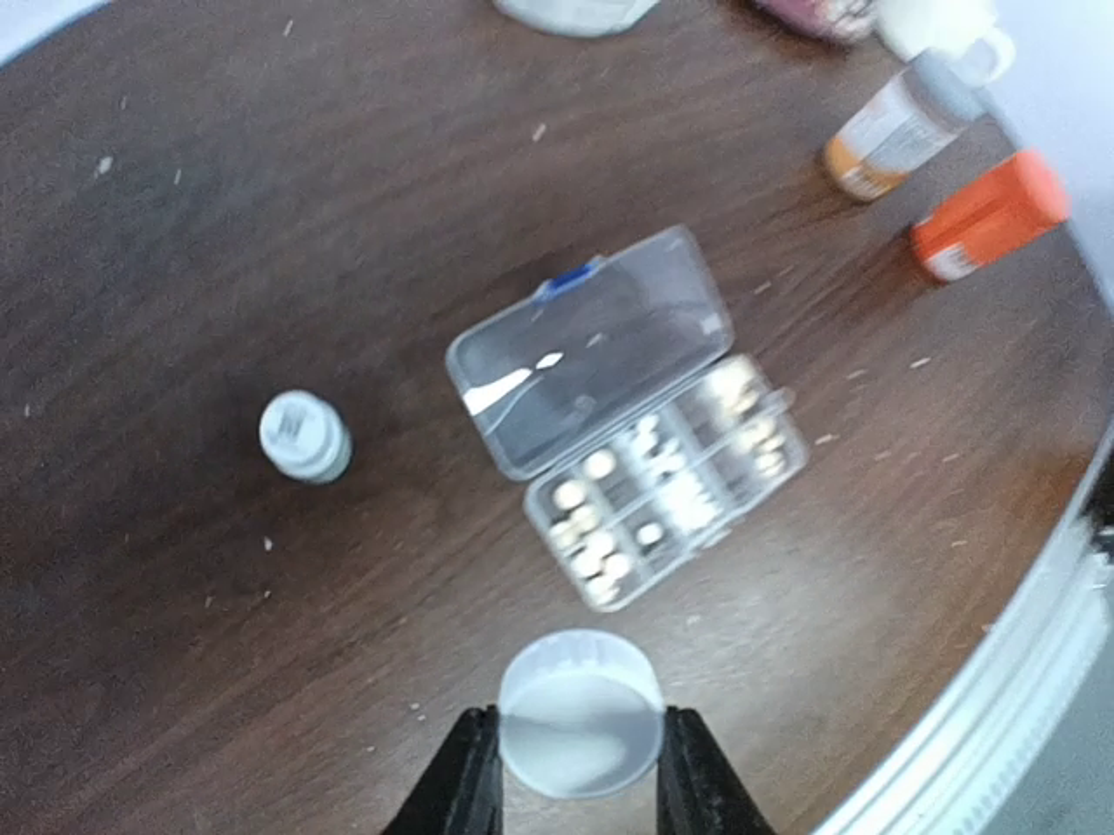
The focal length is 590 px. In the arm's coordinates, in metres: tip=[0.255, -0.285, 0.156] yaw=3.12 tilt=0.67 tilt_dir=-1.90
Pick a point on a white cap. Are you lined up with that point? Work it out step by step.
White cap: at (582, 705)
Spot straight below the gripper: (578, 738)
Gap right in the image ≈ -0.002 m
Gap up in the image ≈ 0.008 m
Image right, in the arm's axes = (cos(yaw), sin(yaw)) = (cos(3.12), sin(3.12)) = (-1.000, 0.022)
Image up, in the arm's axes = (-sin(yaw), cos(yaw)) = (-0.022, -1.000)
Move = gap right × image right + gap up × image up = -0.002 × (-1.000, 0.022) + 0.008 × (-0.022, -1.000) = (0.002, -0.008) m
Goal = tip + move = (0.255, -0.285) + (0.002, -0.008) = (0.257, -0.293) m
Distance to move = √(0.002² + (-0.008)²) = 0.008 m
Lined up (within 0.02 m)? 0.008 < 0.02, so yes
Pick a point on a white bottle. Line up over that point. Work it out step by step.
White bottle: at (303, 434)
Spot straight below the gripper: (578, 738)
Gap right in the image ≈ -0.075 m
Gap up in the image ≈ 0.071 m
Image right, in the arm's axes = (cos(yaw), sin(yaw)) = (cos(3.12), sin(3.12)) = (-1.000, 0.022)
Image up, in the arm's axes = (-sin(yaw), cos(yaw)) = (-0.022, -1.000)
Move = gap right × image right + gap up × image up = -0.075 × (-1.000, 0.022) + 0.071 × (-0.022, -1.000) = (0.073, -0.073) m
Goal = tip + move = (0.255, -0.285) + (0.073, -0.073) = (0.328, -0.358) m
Distance to move = √(0.073² + (-0.073)²) = 0.103 m
Already lined up (within 0.02 m)? 0.103 ≥ 0.02, so no
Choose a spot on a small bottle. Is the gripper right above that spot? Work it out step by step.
Small bottle: at (923, 108)
Spot straight below the gripper: (578, 738)
Gap right in the image ≈ 0.217 m
Gap up in the image ≈ 0.270 m
Image right, in the arm's axes = (cos(yaw), sin(yaw)) = (cos(3.12), sin(3.12)) = (-1.000, 0.022)
Image up, in the arm's axes = (-sin(yaw), cos(yaw)) = (-0.022, -1.000)
Move = gap right × image right + gap up × image up = 0.217 × (-1.000, 0.022) + 0.270 × (-0.022, -1.000) = (-0.223, -0.265) m
Goal = tip + move = (0.255, -0.285) + (-0.223, -0.265) = (0.032, -0.550) m
Distance to move = √((-0.223)² + (-0.265)²) = 0.346 m
Lined up (within 0.02 m)? 0.346 ≥ 0.02, so no
